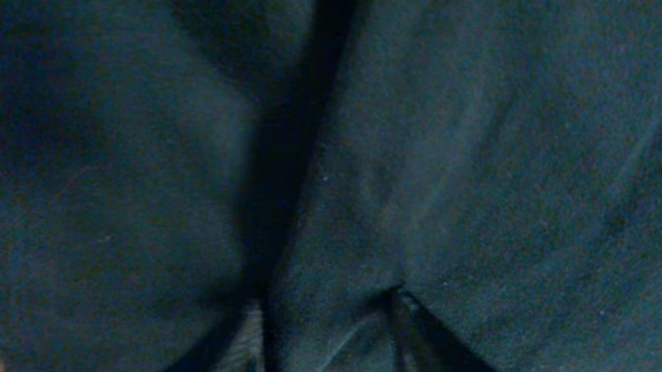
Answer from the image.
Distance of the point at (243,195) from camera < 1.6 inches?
no
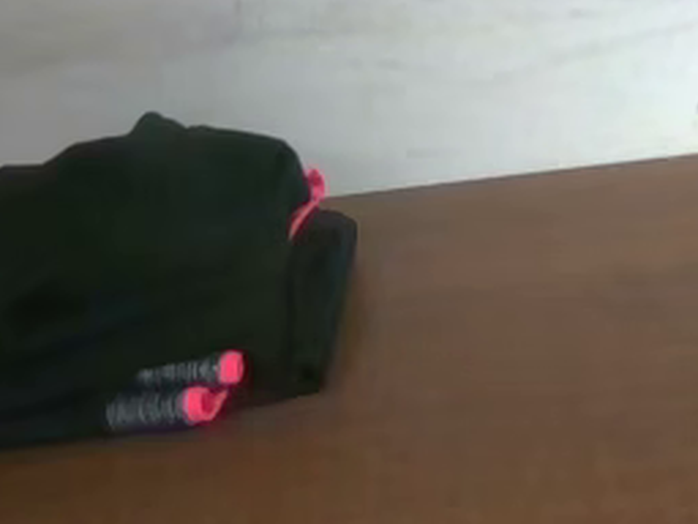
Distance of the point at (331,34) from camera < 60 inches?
yes
